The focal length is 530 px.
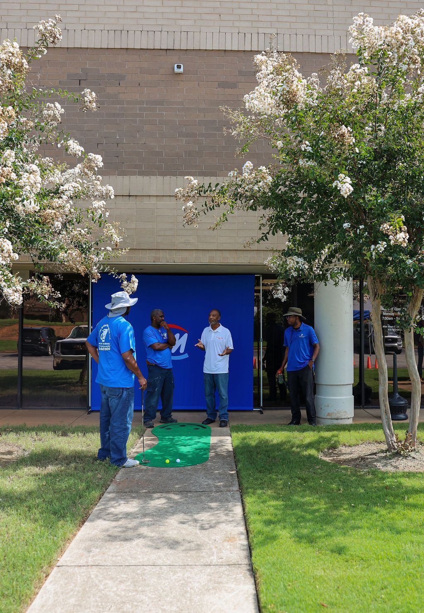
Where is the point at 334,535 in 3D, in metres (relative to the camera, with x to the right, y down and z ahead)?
(0.97, 1.81, 4.22)

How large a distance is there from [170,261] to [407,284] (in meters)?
4.41

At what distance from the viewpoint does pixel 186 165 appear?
9.27 m

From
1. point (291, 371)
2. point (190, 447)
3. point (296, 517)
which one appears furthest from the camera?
point (291, 371)

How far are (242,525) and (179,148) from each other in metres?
6.68

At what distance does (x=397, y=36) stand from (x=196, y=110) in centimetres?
436

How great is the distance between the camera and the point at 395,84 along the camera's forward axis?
5.86 m

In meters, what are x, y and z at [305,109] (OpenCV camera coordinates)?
(1.02, -2.13, 5.81)

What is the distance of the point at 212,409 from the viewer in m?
8.75

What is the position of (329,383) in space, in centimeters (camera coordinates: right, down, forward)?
(197, 129, 893)

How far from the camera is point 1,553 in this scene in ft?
12.6

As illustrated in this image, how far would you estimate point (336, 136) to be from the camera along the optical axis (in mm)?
5508

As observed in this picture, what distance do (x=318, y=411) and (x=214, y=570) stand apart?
5.56 metres

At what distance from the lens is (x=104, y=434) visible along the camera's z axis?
6223 mm

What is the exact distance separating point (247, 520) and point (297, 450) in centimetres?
242

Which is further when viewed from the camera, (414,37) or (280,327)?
(280,327)

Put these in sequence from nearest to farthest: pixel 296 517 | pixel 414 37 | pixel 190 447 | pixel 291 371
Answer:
pixel 296 517 < pixel 414 37 < pixel 190 447 < pixel 291 371

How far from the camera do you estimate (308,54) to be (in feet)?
31.0

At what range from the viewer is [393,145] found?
5.66 metres

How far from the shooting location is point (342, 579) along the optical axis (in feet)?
11.6

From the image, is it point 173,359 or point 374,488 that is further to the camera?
point 173,359

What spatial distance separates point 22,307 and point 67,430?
3221mm
